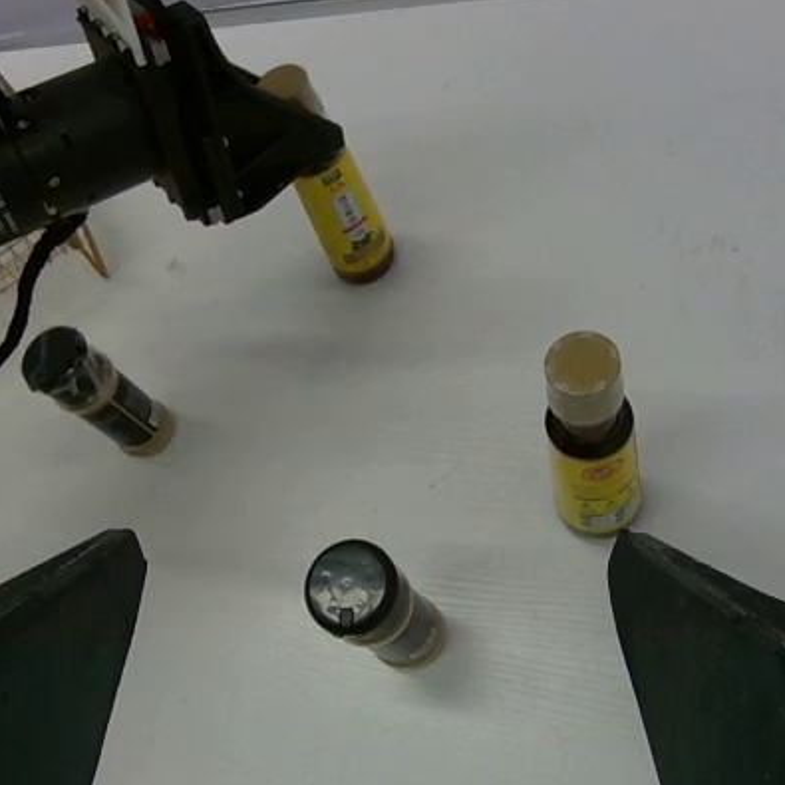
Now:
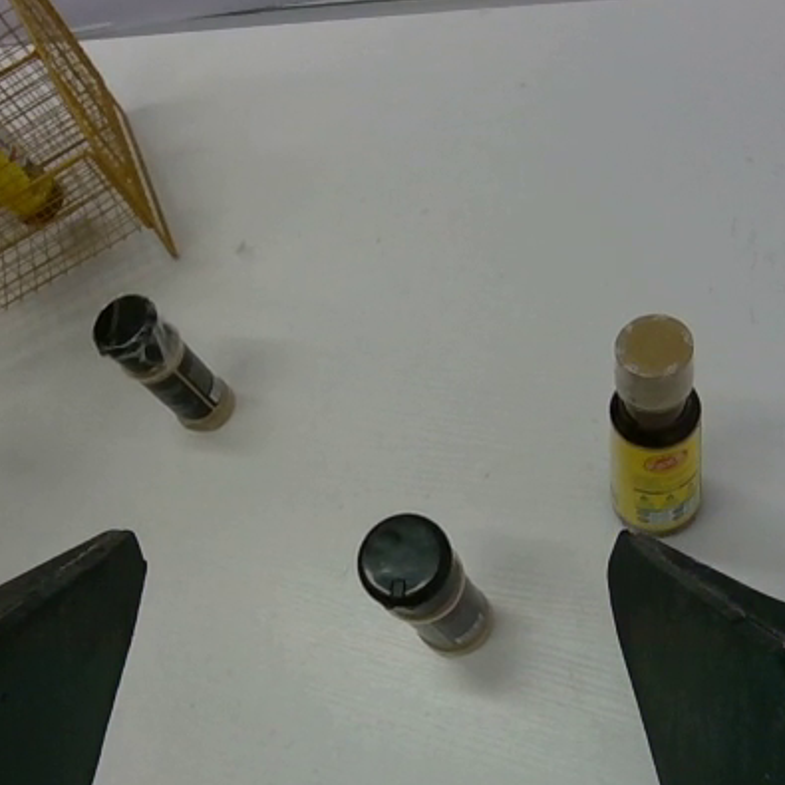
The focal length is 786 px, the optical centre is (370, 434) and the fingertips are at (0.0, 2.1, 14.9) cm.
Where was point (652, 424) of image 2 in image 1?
[587, 436]
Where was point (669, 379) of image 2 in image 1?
[599, 395]
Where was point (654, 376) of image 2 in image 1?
[585, 394]
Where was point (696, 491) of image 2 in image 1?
[636, 494]
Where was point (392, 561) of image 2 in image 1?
[339, 590]
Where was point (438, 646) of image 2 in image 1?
[393, 663]
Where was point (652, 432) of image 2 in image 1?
[588, 444]
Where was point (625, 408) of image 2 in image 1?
[560, 423]
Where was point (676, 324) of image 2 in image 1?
[603, 340]
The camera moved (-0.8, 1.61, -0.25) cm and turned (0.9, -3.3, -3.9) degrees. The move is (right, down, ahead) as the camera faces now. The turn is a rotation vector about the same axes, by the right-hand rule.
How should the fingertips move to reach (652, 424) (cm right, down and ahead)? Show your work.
In image 1: (587, 436)
Lens distortion: small
Without the rotation = (587, 436) rotated by (-0.9, 3.3, 3.9) degrees = (636, 465)
Parallax in y = 465 - 424 = 41 px
Pixels from centre = 465 - 434 = 31 px
Depth = (focal length * move down - pixels from centre * move ahead) / parallax = (786 * 1.61 - 31 * (-0.25)) / 41 = (1265.46 - (-7.75)) / 41 = 1273.21 / 41 = 31.1 cm
Right of the camera = (x - centre x) * depth / focal length = (652 - 370) * 31.1 / 786 = 11.2 cm
Down from the camera = (y - centre y) * depth / focal length = (424 - 434) * 31.1 / 786 = -0.4 cm
Offset = (right, down, depth) - fingertips = (11.2, -0.4, 31.1) - (0.0, 2.1, 14.9) = (11.2, -2.5, 16.2) cm
Between the fingers? no
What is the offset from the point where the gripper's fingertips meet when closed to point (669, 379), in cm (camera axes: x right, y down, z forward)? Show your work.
In image 1: (599, 395)
Lens distortion: small
Without the rotation = (599, 395) rotated by (-0.9, 3.3, 3.9) degrees = (651, 424)
Parallax in y = 424 - 379 = 45 px
Pixels from centre = 424 - 434 = -10 px
Depth = (focal length * move down - pixels from centre * move ahead) / parallax = (786 * 1.61 - (-10) * (-0.25)) / 45 = (1265.46 - 2.5) / 45 = 1262.96 / 45 = 28.1 cm
Right of the camera = (x - centre x) * depth / focal length = (669 - 370) * 28.1 / 786 = 10.7 cm
Down from the camera = (y - centre y) * depth / focal length = (379 - 434) * 28.1 / 786 = -2.0 cm
Offset = (right, down, depth) - fingertips = (10.7, -2.0, 28.1) - (0.0, 2.1, 14.9) = (10.7, -4.1, 13.2) cm
Between the fingers? no
